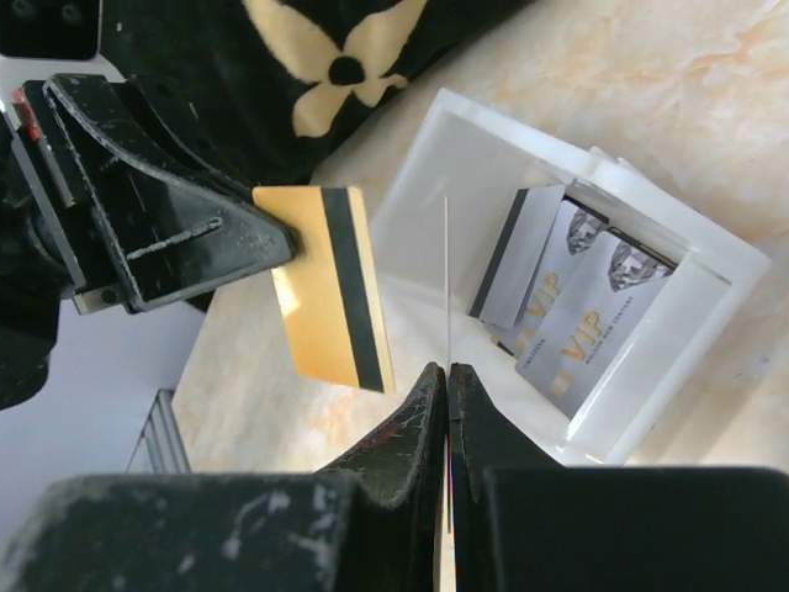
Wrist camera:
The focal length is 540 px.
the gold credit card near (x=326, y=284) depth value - 208 mm.
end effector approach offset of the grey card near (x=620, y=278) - 91 mm.
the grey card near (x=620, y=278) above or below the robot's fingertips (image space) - Above.
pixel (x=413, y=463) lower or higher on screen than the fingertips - Lower.
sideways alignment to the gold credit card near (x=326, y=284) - Left 51 mm.
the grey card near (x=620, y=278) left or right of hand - Right.
